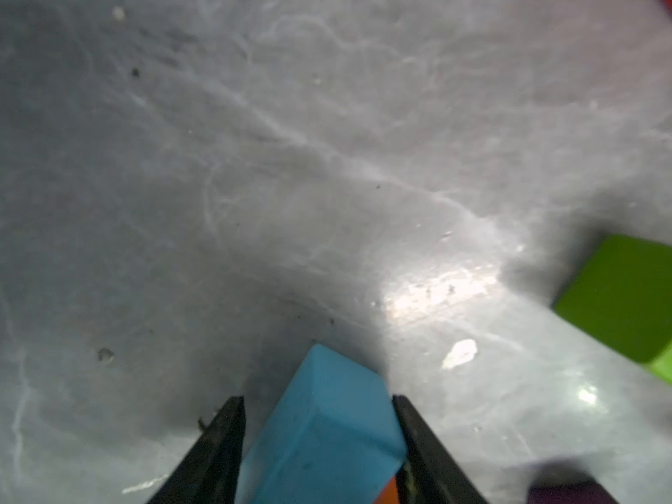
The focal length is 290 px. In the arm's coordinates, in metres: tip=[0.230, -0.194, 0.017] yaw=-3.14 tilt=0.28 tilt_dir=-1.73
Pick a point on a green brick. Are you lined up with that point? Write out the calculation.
Green brick: at (653, 297)
Where the gripper would land: (326, 396)
Offset right in the image ≈ 0.083 m
Offset up in the image ≈ 0.041 m
Image right, in the arm's axes = (cos(yaw), sin(yaw)) = (cos(-3.14), sin(-3.14)) = (-1.000, -0.002)
Image up, in the arm's axes = (-sin(yaw), cos(yaw)) = (0.002, -1.000)
Move = offset right × image right + offset up × image up = 0.083 × (-1.000, -0.002) + 0.041 × (0.002, -1.000) = (-0.083, -0.041) m
Target = tip + move = (0.230, -0.194) + (-0.083, -0.041) = (0.147, -0.235) m
Distance to move = √((-0.083)² + (-0.041)²) = 0.093 m
Lined up (within 0.02 m)? 0.093 ≥ 0.02, so no
